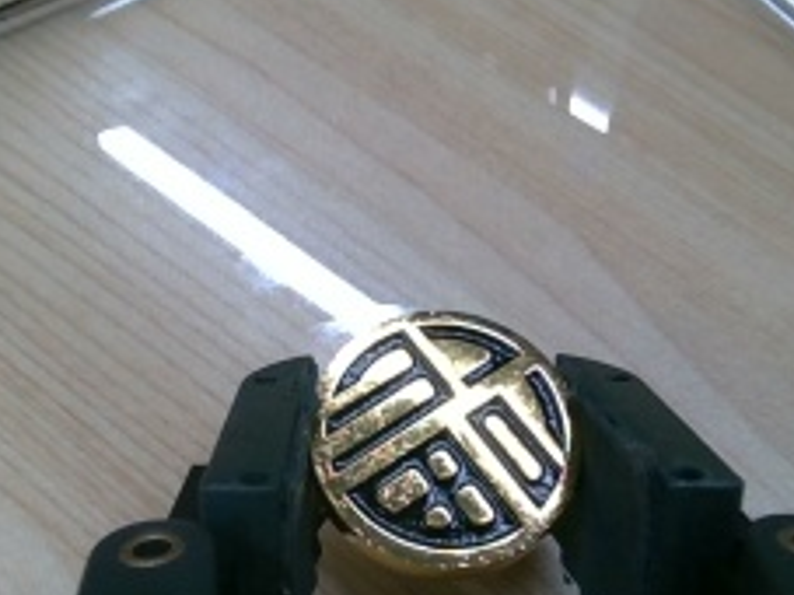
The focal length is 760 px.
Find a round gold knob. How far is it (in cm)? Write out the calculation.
Pixel: (438, 421)
Edge pixels: (442, 313), (442, 572)
Size in the image = 572 - 313 = 259 px
Real size ≈ 2.9 cm
Distance = focal length · real size / size in the image = 760 · 2.9 / 259 = 8.5 cm
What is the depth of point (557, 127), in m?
0.146
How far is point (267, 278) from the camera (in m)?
0.131
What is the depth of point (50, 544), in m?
0.113
